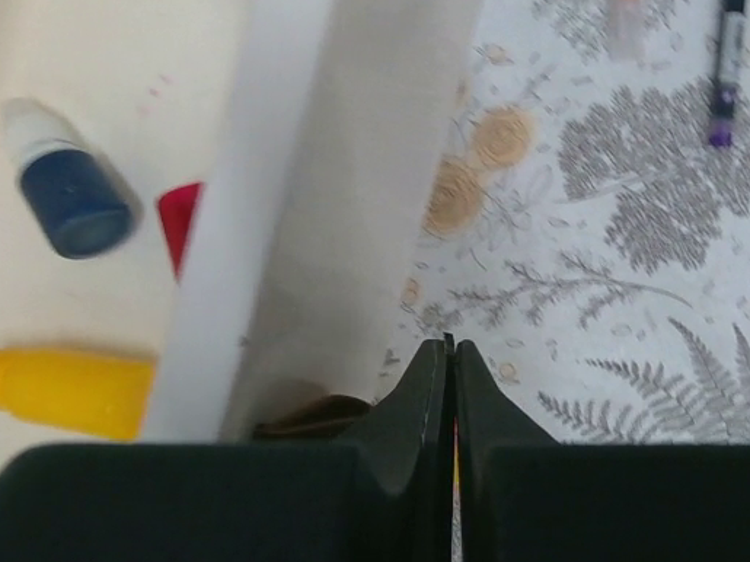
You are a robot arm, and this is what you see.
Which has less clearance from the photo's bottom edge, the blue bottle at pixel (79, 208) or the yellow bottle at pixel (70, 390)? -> the yellow bottle
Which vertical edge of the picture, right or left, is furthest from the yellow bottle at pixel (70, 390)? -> right
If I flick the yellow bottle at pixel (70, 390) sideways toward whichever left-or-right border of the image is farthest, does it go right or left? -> right
